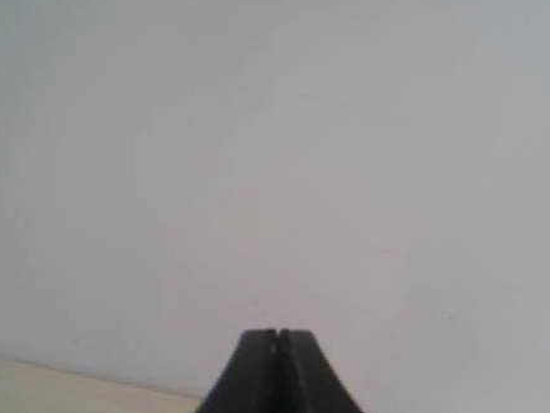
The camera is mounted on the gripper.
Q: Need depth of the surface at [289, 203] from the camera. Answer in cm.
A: 65.0
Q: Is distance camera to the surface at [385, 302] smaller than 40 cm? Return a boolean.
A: false
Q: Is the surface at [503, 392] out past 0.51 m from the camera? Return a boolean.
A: true
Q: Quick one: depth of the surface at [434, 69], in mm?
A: 632
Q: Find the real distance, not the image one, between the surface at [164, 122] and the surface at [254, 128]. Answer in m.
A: 0.089
